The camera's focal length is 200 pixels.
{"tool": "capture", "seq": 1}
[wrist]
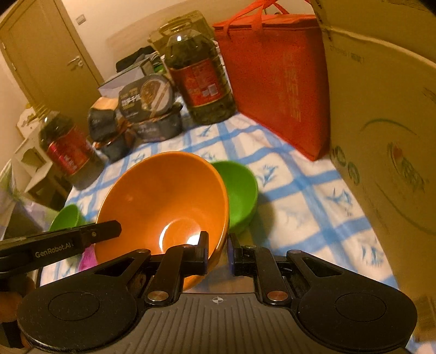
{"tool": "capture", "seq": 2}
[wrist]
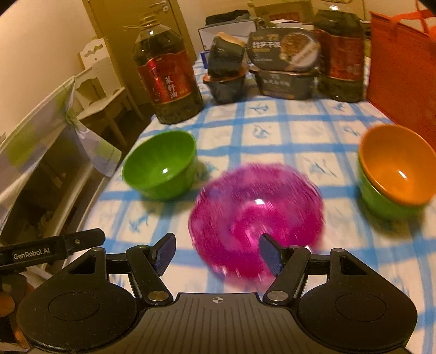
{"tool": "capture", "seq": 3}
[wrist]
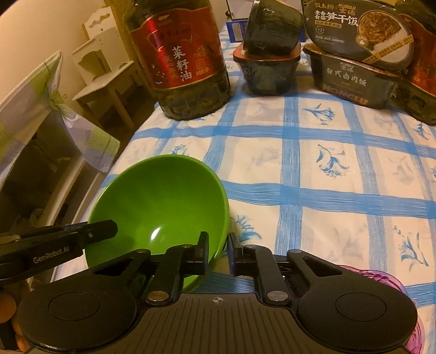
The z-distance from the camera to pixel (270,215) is 8.9 inches.
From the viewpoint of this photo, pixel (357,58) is 9.2 inches away.
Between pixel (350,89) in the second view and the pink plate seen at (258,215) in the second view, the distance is 18.3 inches.
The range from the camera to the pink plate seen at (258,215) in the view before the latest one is 12.3 inches.
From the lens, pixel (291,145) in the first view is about 17.4 inches away.
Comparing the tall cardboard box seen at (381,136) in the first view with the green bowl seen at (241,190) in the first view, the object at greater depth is the green bowl.
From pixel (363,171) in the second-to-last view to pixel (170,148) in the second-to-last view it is 14.0 inches.
